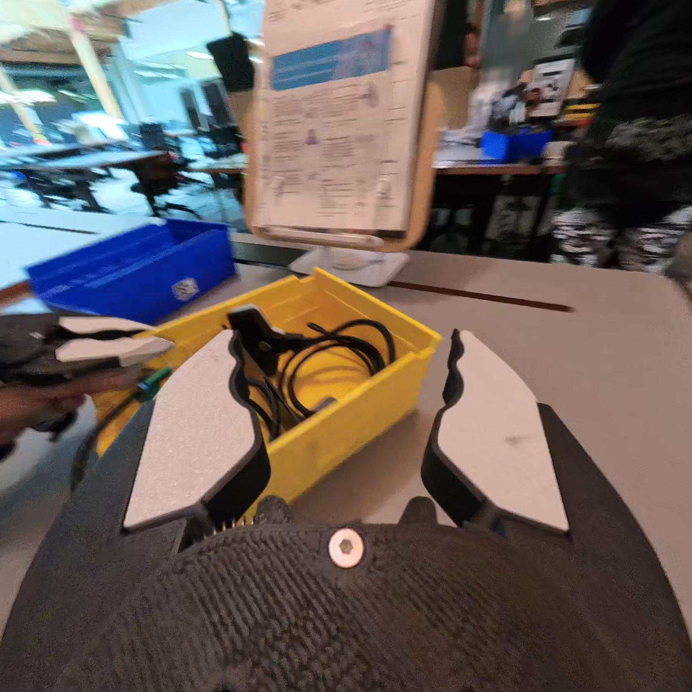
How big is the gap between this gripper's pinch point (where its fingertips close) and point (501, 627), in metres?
0.116

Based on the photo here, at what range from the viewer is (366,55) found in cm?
42.6

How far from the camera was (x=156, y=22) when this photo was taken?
457.2cm

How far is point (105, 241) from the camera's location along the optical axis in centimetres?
58.0

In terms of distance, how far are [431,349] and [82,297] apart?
25.86 inches

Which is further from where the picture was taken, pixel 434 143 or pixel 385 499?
pixel 434 143

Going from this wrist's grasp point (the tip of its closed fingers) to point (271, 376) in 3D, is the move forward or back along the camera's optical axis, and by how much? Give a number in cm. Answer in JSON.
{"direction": "forward", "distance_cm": 22.7}

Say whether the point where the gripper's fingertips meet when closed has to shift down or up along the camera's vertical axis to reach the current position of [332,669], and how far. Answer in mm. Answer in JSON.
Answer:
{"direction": "down", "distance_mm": 51}

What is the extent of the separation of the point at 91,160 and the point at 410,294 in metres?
3.743

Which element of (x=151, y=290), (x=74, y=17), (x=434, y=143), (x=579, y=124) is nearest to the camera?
(x=434, y=143)

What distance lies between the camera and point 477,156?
1.562 metres

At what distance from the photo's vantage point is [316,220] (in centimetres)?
49.4

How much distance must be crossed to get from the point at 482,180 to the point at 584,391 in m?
1.512

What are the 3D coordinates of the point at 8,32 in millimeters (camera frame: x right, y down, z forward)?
(-4468, -4153, 3843)

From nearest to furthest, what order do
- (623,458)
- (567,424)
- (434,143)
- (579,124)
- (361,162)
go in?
(623,458) → (567,424) → (434,143) → (361,162) → (579,124)

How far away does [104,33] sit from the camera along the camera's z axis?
14.627 ft

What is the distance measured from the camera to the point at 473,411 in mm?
82

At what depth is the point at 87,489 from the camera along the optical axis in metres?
0.062

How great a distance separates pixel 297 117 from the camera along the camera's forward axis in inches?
18.93

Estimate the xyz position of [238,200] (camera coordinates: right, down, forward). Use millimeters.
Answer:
(-922, -1250, 2496)

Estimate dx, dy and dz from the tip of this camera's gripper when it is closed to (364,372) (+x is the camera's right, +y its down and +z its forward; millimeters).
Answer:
(24, 41, 222)

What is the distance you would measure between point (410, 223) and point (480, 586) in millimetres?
466

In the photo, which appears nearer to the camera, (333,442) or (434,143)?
(333,442)

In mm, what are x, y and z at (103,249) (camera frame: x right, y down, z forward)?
(-484, -192, 581)

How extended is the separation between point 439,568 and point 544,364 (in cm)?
39.5

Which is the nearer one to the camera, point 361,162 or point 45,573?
point 45,573

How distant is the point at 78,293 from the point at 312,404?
0.542m
